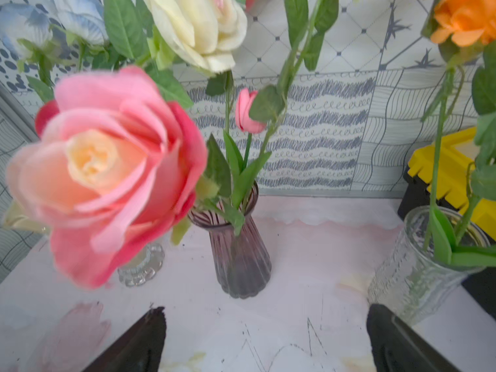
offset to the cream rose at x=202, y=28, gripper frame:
44 millimetres left, 114 millimetres up, 119 millimetres forward
